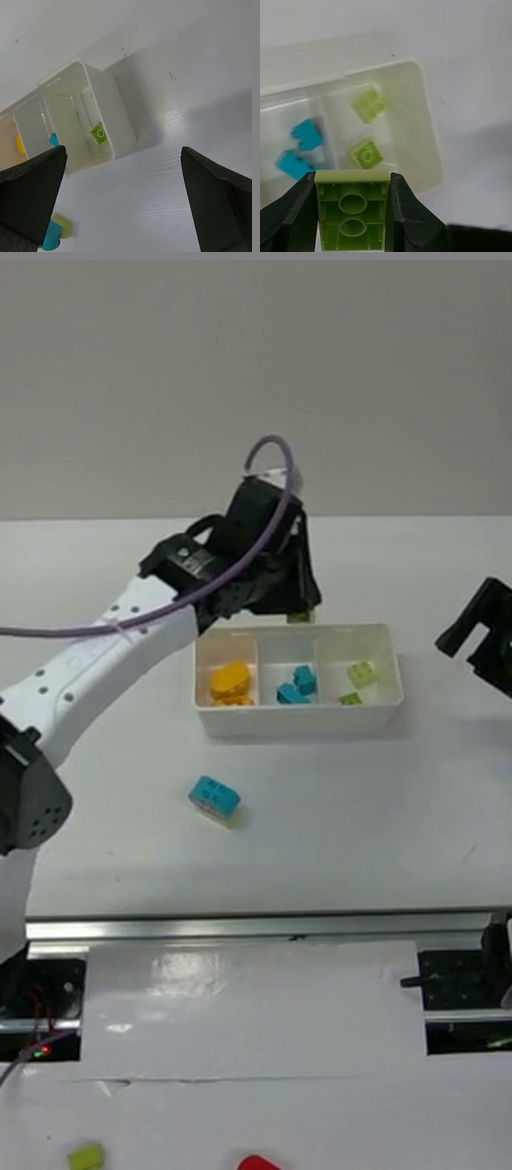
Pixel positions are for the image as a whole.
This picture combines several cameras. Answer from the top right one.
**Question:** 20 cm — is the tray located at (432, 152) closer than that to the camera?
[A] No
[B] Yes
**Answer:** A

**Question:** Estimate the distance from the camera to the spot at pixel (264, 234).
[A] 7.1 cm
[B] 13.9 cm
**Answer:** A

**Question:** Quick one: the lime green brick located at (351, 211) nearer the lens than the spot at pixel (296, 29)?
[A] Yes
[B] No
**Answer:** A

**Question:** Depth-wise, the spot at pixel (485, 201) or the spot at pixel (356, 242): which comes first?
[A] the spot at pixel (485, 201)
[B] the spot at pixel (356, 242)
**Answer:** B

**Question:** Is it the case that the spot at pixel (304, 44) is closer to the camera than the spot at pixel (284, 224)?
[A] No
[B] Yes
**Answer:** A

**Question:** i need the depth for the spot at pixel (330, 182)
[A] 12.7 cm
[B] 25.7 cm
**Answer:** A

